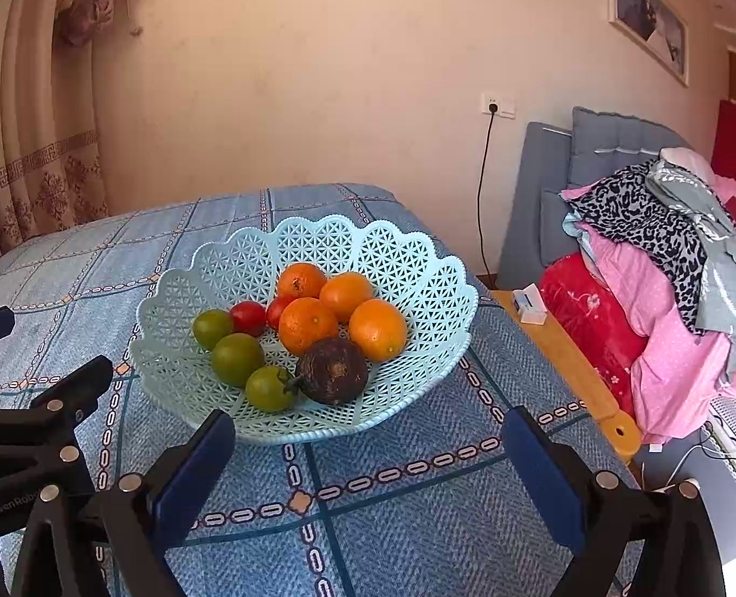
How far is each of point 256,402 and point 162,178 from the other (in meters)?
1.161

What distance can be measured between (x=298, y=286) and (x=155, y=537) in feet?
0.678

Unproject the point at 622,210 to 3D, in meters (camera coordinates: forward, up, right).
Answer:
(0.997, 0.360, 0.994)

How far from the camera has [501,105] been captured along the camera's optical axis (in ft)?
3.755

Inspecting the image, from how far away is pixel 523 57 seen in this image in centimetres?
102.6

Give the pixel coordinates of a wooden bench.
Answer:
[560, 359]

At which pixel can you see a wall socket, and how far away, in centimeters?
[502, 103], 114.0 centimeters

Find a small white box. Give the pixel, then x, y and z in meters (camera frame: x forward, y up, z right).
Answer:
(529, 305), at (0.995, -0.018, 0.525)

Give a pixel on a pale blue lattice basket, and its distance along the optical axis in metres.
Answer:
(403, 261), 0.261 metres

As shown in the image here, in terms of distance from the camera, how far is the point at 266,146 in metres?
1.041

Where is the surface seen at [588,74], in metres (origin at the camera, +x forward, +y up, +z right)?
(1.093, 1.125, 1.080)

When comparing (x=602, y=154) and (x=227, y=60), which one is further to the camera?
(x=602, y=154)

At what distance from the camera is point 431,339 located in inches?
8.13

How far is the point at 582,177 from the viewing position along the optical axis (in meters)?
1.161

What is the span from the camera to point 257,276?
272mm

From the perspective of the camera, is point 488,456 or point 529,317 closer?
point 488,456

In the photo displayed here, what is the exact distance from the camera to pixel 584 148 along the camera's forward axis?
108.3 centimetres

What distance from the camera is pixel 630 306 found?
87.9cm

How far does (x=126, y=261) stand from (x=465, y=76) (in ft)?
4.210

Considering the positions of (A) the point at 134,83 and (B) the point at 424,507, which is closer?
(B) the point at 424,507

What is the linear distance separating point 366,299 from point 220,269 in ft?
0.403
